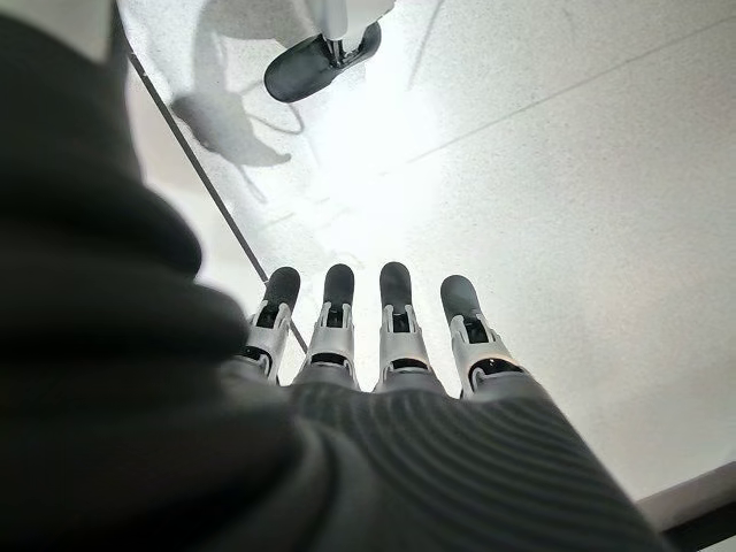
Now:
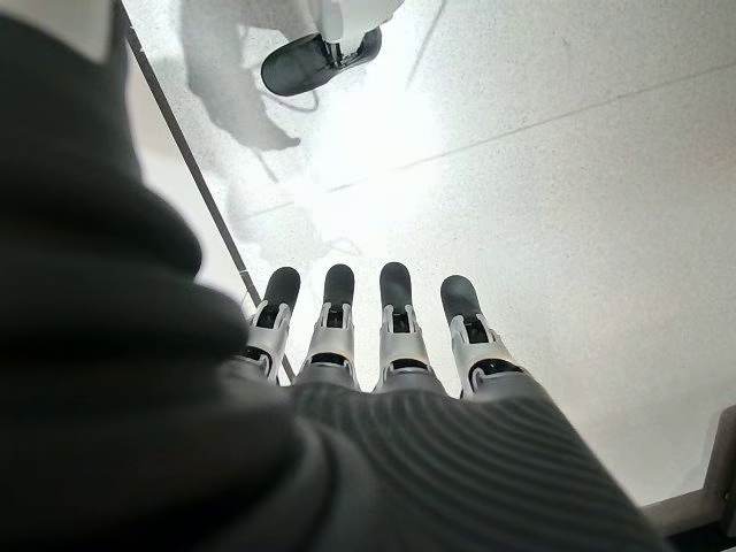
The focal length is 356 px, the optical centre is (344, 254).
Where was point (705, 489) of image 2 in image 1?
out of view
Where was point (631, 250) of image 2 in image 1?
[657, 215]
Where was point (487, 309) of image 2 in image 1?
[512, 295]
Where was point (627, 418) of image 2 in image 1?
[670, 388]
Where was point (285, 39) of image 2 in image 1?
[283, 47]
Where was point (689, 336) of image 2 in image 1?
[725, 297]
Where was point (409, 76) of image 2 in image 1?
[412, 66]
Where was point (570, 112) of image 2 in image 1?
[579, 82]
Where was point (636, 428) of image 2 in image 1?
[681, 397]
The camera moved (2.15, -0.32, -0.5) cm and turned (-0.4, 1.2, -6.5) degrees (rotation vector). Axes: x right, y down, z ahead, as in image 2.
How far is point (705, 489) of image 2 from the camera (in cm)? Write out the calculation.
Match in image 1: out of view, so can't triangulate
Depth ~ 88.8 cm
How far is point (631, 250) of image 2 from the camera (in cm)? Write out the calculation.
Match in image 1: (657, 215)
Lens distortion: too large to triangulate
Depth ~ 67.1 cm
